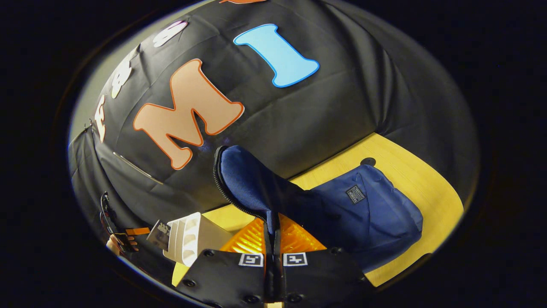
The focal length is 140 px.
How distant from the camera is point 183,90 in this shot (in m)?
0.280

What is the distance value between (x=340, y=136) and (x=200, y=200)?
61.1cm

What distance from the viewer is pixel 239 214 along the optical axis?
496mm

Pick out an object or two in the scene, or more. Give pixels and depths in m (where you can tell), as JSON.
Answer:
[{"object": "yellow desk", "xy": [410, 162]}, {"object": "blue schoolbag", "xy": [368, 214], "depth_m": 0.201}]

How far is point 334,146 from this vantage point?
41.9 cm

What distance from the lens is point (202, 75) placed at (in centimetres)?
27.2

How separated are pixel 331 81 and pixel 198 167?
1.679 ft

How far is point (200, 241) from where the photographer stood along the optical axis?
9.61 inches

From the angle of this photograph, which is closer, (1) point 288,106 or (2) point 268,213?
(2) point 268,213

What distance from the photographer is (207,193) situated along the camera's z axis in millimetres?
483

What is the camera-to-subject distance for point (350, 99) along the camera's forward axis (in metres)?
0.332

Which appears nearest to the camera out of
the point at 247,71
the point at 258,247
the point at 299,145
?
the point at 258,247

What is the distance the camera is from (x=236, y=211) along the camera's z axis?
510 mm

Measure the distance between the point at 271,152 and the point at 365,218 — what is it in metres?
0.321

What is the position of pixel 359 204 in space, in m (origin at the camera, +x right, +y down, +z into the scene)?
(0.180, 0.110, 0.230)

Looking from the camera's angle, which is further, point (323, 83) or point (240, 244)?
point (323, 83)

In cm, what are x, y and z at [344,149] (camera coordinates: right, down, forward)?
(24.9, -3.2, 43.4)

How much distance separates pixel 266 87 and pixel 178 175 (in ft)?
1.469
